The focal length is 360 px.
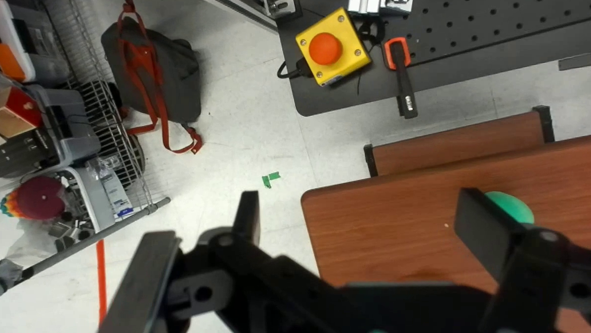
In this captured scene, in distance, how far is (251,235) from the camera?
125 mm

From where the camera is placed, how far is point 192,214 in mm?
1534

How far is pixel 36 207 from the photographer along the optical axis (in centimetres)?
126.3

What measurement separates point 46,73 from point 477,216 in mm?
1512

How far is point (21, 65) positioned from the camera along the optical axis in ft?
3.921

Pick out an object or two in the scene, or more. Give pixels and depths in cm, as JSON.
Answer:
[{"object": "yellow emergency-stop box", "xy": [333, 47], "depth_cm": 45.3}]

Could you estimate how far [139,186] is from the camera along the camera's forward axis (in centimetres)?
153.1

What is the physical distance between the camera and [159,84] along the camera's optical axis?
4.016 ft

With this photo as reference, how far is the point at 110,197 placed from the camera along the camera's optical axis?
143.7 centimetres

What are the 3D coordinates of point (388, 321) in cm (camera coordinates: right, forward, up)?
(1.9, 7.6, -3.2)

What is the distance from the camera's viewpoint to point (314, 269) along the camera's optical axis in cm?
144.7

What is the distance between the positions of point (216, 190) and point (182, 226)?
0.247 metres

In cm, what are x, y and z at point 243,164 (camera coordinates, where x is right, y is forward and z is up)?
(-20.5, 142.3, 0.8)

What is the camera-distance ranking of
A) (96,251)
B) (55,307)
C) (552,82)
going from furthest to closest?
(55,307) → (96,251) → (552,82)

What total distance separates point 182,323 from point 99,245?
1881 mm

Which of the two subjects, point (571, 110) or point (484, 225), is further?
point (571, 110)

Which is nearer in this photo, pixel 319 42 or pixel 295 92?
pixel 319 42

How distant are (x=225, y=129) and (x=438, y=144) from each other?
2.542 ft
